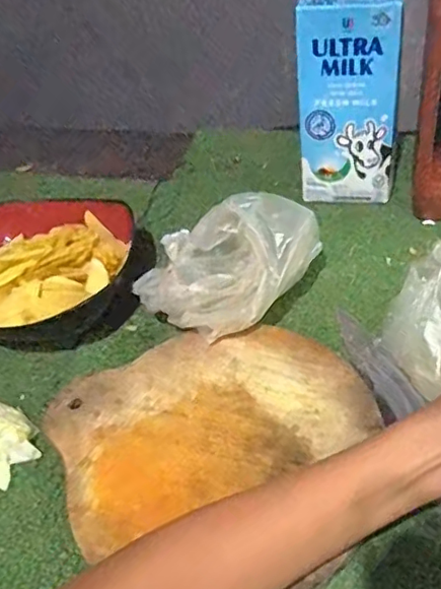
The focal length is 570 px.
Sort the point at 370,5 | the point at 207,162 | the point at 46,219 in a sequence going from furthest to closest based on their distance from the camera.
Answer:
1. the point at 207,162
2. the point at 46,219
3. the point at 370,5

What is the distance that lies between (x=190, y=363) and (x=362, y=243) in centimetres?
22.7

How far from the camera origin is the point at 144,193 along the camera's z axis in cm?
71.9

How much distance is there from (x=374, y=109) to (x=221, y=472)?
37.2 centimetres

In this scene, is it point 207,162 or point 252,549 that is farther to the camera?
point 207,162

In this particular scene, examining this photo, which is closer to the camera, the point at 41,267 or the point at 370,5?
the point at 370,5

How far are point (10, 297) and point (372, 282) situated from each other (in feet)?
1.10

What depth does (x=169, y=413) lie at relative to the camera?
1.492ft

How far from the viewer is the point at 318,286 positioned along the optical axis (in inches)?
21.58

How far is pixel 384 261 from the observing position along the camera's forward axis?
1.828ft

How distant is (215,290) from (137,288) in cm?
8.9

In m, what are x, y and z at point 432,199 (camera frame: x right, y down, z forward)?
(0.213, -0.094, 0.566)

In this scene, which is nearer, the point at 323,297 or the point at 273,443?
the point at 273,443

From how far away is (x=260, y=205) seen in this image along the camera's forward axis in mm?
509

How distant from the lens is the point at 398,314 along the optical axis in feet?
1.43

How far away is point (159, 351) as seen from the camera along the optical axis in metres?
0.49

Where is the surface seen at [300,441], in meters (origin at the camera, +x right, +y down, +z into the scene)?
(0.061, 0.111, 0.417)

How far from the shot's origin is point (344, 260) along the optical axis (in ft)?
1.86

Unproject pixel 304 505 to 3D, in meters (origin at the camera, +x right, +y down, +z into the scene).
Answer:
(0.049, 0.122, 0.318)

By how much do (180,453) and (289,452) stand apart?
0.08 m

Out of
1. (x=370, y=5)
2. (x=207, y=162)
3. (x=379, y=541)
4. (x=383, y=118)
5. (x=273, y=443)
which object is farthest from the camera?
(x=207, y=162)

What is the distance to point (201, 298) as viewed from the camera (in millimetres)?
502

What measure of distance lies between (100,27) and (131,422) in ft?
3.43
